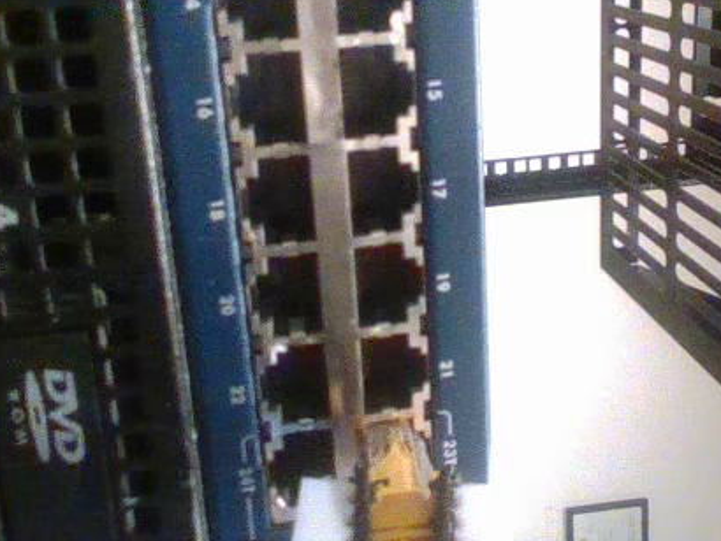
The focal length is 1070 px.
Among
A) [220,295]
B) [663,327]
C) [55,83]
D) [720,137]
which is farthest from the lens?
[663,327]

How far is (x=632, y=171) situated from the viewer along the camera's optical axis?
0.551 m

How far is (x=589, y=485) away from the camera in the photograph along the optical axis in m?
3.274

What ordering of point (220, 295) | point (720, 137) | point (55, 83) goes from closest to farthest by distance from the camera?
point (55, 83) → point (220, 295) → point (720, 137)

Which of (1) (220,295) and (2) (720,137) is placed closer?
(1) (220,295)

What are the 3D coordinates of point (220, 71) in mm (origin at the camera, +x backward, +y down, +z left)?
(-143, -26, 18)

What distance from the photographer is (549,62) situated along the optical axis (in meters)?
1.121

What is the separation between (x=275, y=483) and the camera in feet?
0.539

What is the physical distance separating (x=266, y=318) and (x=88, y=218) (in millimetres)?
31

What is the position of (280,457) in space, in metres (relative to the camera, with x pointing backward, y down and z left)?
(-0.163, 0.028, 0.012)

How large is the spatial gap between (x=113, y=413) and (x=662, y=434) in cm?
314.4

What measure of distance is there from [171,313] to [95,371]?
1.2 cm

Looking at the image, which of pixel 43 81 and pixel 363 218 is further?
pixel 363 218

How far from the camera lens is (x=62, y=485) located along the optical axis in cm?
14.7

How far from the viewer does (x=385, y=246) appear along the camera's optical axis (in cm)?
15.5

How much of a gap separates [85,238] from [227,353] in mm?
28

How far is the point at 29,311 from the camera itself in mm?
139

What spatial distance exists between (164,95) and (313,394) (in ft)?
0.161

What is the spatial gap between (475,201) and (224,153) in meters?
0.036

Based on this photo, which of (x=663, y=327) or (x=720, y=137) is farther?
(x=663, y=327)

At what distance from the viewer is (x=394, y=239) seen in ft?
0.506

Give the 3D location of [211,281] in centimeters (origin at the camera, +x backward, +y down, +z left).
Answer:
(-15.1, 0.2, 2.1)

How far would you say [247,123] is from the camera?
14.7cm
